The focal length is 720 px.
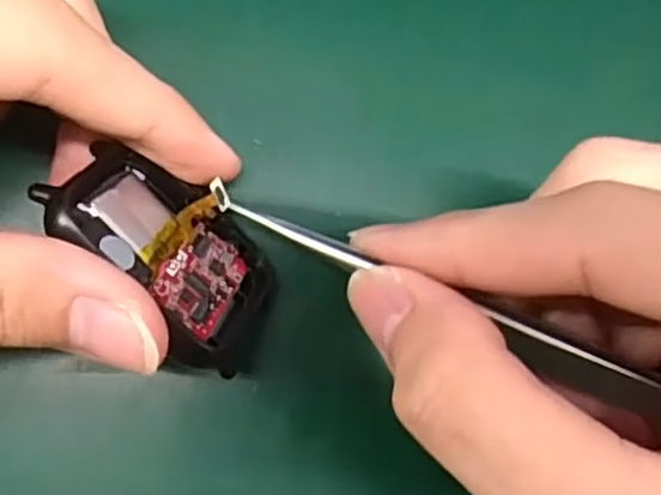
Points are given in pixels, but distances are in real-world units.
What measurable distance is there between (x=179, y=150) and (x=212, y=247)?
22 millimetres

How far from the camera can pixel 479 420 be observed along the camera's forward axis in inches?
4.41

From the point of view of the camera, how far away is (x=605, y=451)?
10.9cm

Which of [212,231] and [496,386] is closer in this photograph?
[496,386]

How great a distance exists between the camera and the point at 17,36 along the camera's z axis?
0.371 ft

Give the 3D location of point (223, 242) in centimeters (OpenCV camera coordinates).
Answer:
(-2.3, -0.1, 15.6)

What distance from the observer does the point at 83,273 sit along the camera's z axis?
0.382 ft

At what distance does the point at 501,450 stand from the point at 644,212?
0.042 m

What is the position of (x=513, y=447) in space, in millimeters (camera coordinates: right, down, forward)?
(28, 31, 110)

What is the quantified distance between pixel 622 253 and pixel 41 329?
9.3 cm

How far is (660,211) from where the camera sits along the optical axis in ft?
0.351

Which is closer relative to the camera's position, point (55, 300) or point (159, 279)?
point (55, 300)

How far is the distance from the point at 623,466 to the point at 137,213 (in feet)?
0.321

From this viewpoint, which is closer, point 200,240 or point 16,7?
point 16,7

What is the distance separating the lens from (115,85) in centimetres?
12.9

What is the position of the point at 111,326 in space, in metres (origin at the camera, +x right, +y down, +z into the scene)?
(-0.036, 0.013, 0.118)

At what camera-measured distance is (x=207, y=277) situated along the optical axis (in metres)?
0.146

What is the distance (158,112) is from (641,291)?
0.296 feet

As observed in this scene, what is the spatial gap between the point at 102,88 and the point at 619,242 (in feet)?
0.295

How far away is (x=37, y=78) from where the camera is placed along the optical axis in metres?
0.118

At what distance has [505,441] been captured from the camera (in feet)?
0.363
